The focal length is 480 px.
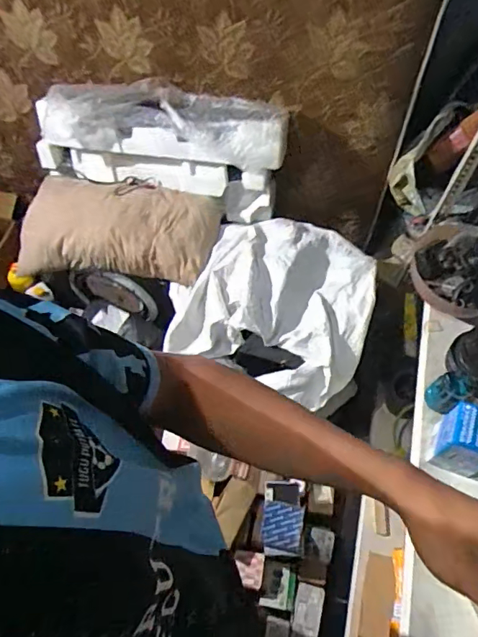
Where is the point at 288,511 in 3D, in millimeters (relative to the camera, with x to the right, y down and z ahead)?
(134, 525, 1308)

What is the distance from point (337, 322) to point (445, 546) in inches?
34.52

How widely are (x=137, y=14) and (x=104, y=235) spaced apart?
0.578 m

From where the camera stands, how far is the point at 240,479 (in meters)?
1.384

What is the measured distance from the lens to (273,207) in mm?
1589

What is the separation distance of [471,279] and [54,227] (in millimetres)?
1113

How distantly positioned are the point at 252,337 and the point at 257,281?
0.145 meters

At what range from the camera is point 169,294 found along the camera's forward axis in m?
1.395

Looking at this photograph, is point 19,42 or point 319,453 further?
point 19,42

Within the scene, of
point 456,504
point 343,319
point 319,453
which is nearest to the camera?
point 456,504

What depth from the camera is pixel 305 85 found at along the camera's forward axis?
4.271 feet

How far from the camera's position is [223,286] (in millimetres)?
1289

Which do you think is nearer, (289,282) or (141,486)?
(141,486)

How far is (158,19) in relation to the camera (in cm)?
123.6

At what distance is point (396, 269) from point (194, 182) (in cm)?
77.8

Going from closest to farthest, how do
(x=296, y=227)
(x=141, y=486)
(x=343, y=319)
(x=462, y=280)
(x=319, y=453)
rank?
(x=141, y=486) < (x=319, y=453) < (x=462, y=280) < (x=343, y=319) < (x=296, y=227)

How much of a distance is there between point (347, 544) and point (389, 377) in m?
0.496

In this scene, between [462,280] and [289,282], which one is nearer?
[462,280]

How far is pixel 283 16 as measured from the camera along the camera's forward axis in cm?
117.0

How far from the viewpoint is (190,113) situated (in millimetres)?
1296

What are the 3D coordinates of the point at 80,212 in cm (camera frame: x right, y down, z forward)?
(-46.4, -31.2, 141.4)

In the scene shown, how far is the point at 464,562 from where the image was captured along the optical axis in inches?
13.67

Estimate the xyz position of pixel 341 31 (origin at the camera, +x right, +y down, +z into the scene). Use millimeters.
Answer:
(253, -707, 1188)
